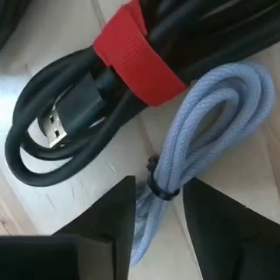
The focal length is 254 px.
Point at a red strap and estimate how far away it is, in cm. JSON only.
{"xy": [139, 57], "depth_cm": 8.0}
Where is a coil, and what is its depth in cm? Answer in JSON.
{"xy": [85, 105], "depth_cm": 9.3}
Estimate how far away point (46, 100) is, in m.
0.099
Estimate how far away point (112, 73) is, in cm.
8.6
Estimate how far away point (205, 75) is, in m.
0.084
